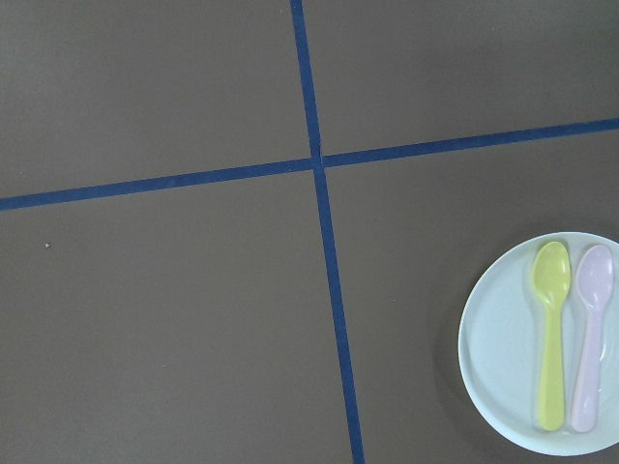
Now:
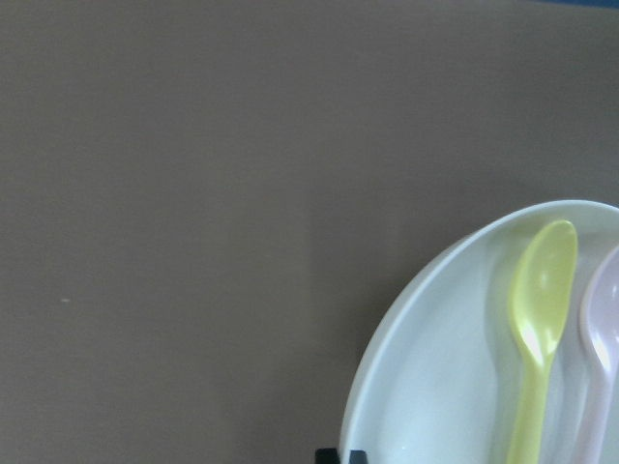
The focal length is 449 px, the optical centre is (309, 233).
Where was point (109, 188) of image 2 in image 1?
[405, 250]
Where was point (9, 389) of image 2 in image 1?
[371, 345]
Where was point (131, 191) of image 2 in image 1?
[414, 250]
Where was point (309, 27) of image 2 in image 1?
[486, 162]
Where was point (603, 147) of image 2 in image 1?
out of view
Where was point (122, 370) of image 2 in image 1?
[418, 333]
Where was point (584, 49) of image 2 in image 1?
out of view
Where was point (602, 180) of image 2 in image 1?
out of view
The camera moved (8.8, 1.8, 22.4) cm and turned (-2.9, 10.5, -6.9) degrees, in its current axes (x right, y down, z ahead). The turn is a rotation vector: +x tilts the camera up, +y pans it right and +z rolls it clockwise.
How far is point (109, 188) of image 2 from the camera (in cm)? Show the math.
Match in image 1: (405, 250)
Lens distortion: small
Corrected for the turn = (405, 250) rotated by (2.9, -10.5, 6.9) degrees = (320, 233)
Parallax in x = 320 - 109 = 211 px
Pixels from centre = 320 - 309 = 11 px
Depth = (focal length * move right - pixels from centre * move ahead) / parallax = (449 * 8.8 - 11 * 22.4) / 211 = (3951.2 - 246.4) / 211 = 3704.8 / 211 = 17.6 cm
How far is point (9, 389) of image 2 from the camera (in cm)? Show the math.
Match in image 1: (371, 345)
Lens distortion: small
Corrected for the turn = (371, 345) rotated by (2.9, -10.5, 6.9) degrees = (276, 322)
Parallax in x = 276 - 9 = 267 px
Pixels from centre = 276 - 309 = -33 px
Depth = (focal length * move right - pixels from centre * move ahead) / parallax = (449 * 8.8 - (-33) * 22.4) / 267 = (3951.2 - (-739.2)) / 267 = 4690.4 / 267 = 17.6 cm
